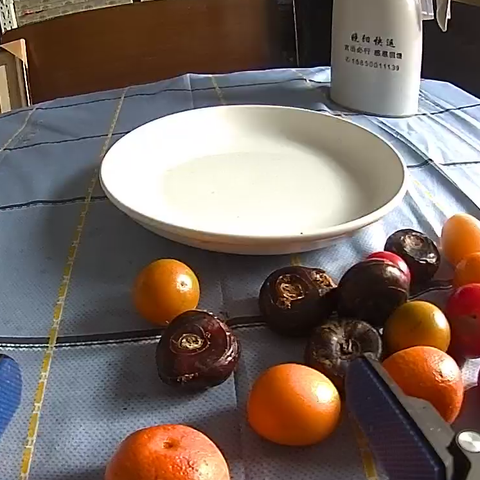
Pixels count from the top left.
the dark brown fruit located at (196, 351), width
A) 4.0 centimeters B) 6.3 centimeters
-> A) 4.0 centimeters
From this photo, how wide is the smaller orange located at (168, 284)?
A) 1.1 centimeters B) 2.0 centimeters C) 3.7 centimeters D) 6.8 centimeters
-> C) 3.7 centimeters
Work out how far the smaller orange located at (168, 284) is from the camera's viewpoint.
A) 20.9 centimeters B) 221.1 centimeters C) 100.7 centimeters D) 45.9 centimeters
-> A) 20.9 centimeters
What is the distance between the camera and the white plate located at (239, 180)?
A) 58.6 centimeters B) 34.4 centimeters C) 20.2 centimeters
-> B) 34.4 centimeters
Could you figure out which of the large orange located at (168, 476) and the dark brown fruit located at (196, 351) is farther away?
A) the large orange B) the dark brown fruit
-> B) the dark brown fruit
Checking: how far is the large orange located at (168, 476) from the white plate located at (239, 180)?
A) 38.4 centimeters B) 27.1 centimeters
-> B) 27.1 centimeters
